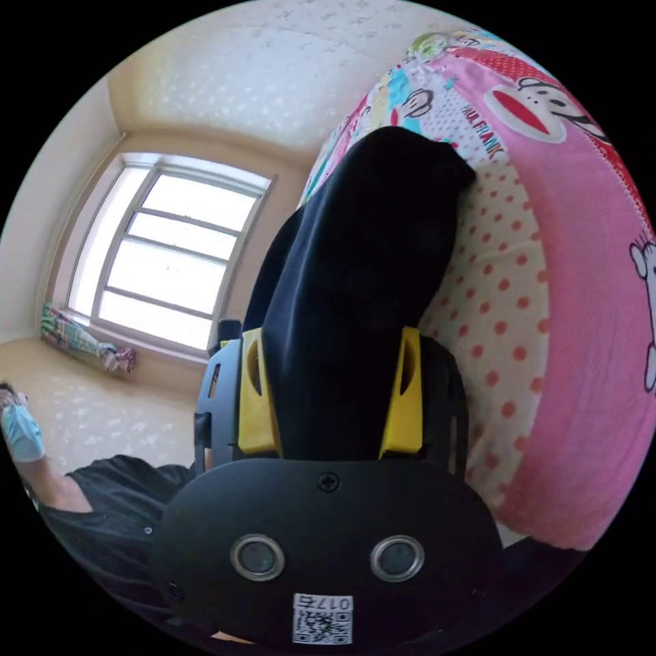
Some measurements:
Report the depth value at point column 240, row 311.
147cm.
